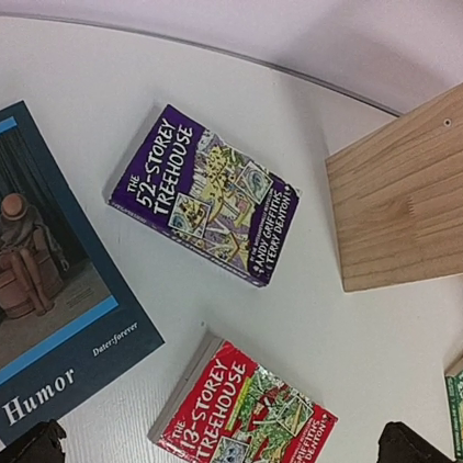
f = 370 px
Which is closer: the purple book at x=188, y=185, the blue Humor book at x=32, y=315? The blue Humor book.
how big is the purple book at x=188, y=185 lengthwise About 7.7 inches.
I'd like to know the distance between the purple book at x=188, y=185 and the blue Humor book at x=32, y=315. About 8.2 inches.
